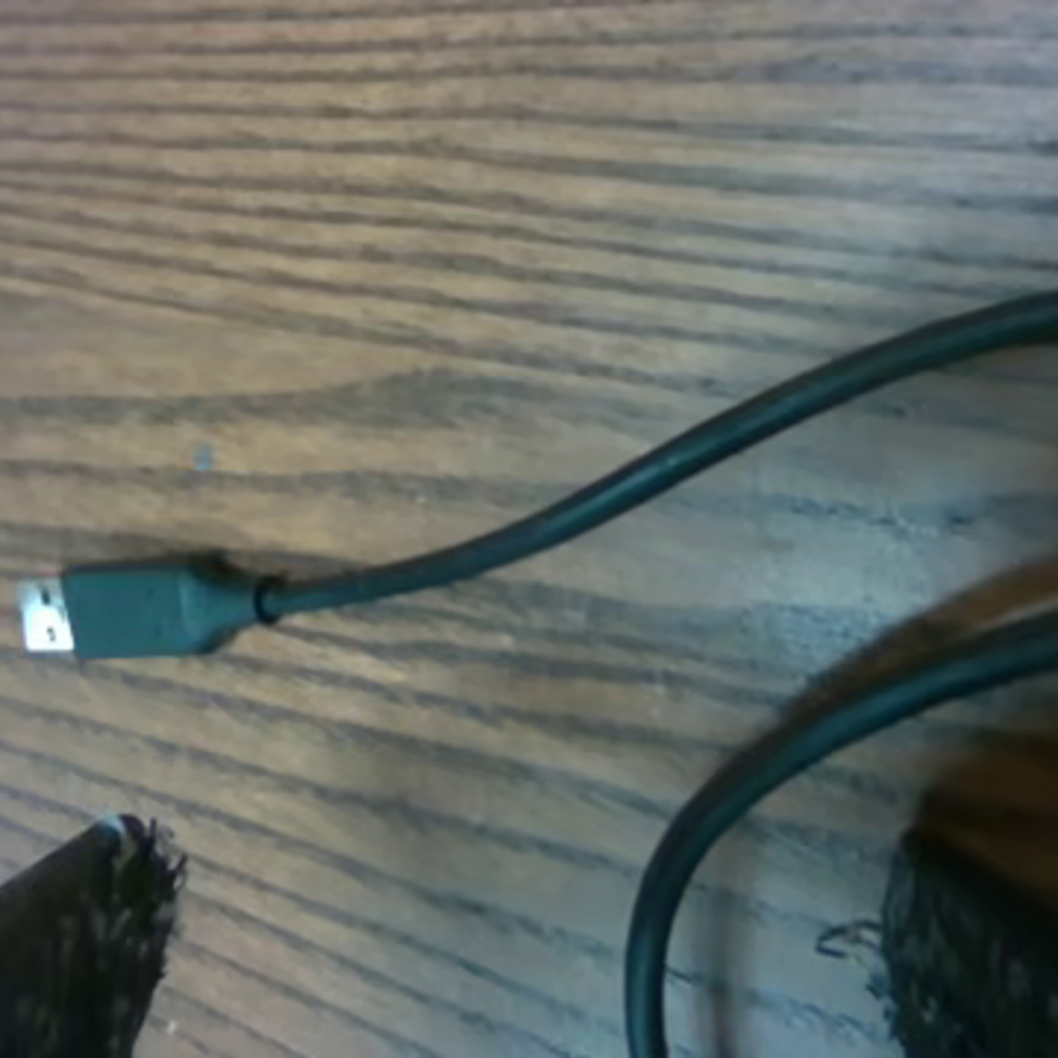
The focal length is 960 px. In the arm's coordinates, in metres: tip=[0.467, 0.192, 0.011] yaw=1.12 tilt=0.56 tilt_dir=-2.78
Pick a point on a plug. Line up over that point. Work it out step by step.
Plug: pixel (168, 606)
Spot straight below the gripper: (610, 812)
Gap right in the picture ~ -0.067 m
Gap up in the picture ~ 0.021 m
Picture right, in the arm's axes = (cos(yaw), sin(yaw)) = (cos(1.12), sin(1.12)) = (0.436, 0.900)
Picture up, in the arm's axes = (-sin(yaw), cos(yaw)) = (-0.900, 0.436)
Move = gap right * picture right + gap up * picture up = -0.067 * (0.436, 0.900) + 0.021 * (-0.900, 0.436) = (-0.048, -0.051) m
New position = tip + move = (0.467, 0.192) + (-0.048, -0.051) = (0.419, 0.141) m
Length of the move = sqrt((-0.048)**2 + (-0.051)**2) = 0.070 m
Lined up to begin with (within 0.02 m)? 0.070 >= 0.02, so no
